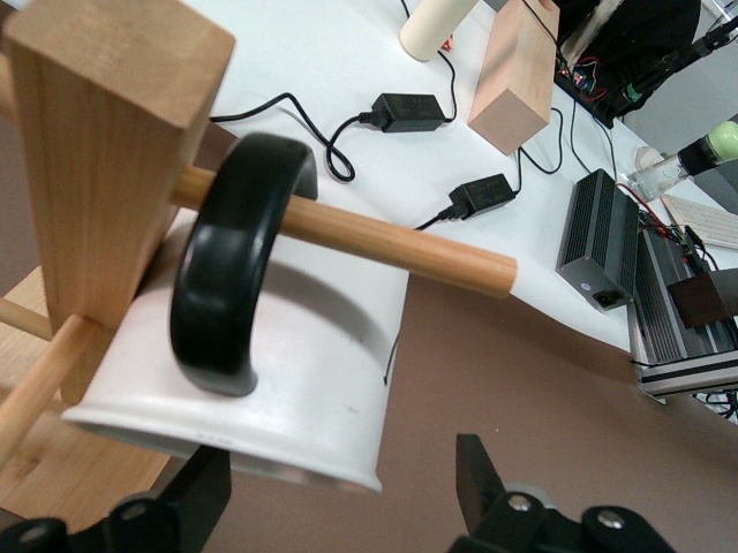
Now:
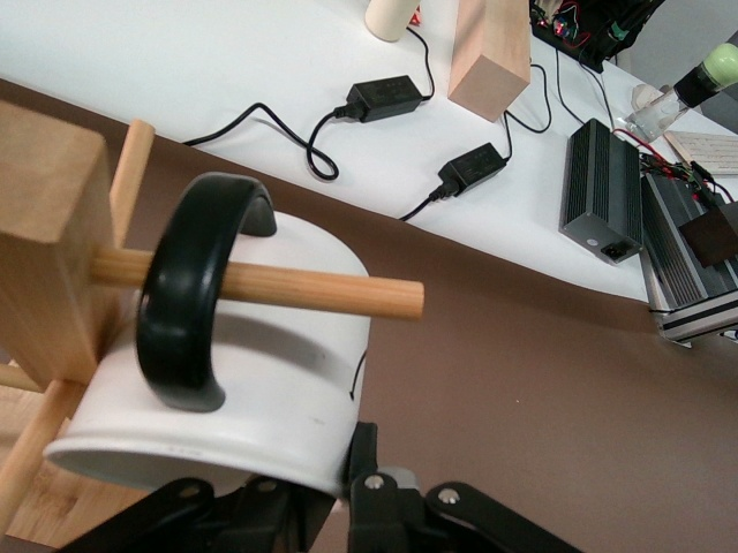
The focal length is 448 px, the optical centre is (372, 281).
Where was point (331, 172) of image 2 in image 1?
[347, 174]
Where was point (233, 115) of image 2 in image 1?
[260, 101]
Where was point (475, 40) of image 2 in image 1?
[502, 74]
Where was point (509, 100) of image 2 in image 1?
[525, 137]
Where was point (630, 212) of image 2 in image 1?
[625, 263]
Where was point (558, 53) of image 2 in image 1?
[575, 102]
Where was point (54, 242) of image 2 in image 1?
[184, 128]
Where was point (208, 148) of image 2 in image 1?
[231, 127]
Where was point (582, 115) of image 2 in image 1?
[590, 165]
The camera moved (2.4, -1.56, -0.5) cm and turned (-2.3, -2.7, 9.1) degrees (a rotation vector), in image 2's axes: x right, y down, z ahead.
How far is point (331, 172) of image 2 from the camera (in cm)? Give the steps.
In image 1: (347, 174)
Lens distortion: small
Without the rotation = (347, 174) rotated by (2.3, 2.7, -9.1) degrees = (350, 159)
Shift in x = 350 − 331 = 19 px
Pixels from centre = 350 − 372 = -22 px
Depth = (focal length × move right − pixels from centre × move ahead) ÷ shift = (448 × 2.4 − (-22) × (-0.5)) ÷ 19 = (1075.2 − 11) ÷ 19 = 1064.2 ÷ 19 = 56.0 cm
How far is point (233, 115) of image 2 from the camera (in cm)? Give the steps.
In image 1: (260, 101)
Lens distortion: small
Without the rotation = (260, 101) rotated by (2.3, 2.7, -9.1) degrees = (252, 101)
Shift in x = 252 − 233 = 19 px
Pixels from centre = 252 − 372 = -120 px
Depth = (focal length × move right − pixels from centre × move ahead) ÷ shift = (448 × 2.4 − (-120) × (-0.5)) ÷ 19 = (1075.2 − 60) ÷ 19 = 1015.2 ÷ 19 = 53.4 cm
